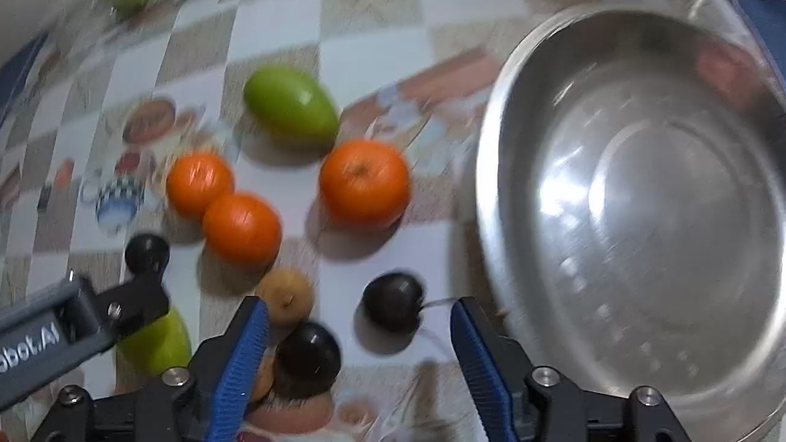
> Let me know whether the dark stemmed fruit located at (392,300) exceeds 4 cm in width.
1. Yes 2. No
2. No
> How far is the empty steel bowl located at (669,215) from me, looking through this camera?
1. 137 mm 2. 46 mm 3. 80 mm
1. 137 mm
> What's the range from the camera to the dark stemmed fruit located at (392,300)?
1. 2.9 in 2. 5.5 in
2. 5.5 in
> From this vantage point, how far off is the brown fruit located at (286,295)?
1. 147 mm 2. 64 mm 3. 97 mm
1. 147 mm
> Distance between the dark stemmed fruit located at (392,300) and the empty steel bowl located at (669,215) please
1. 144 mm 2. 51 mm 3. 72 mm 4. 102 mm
1. 144 mm
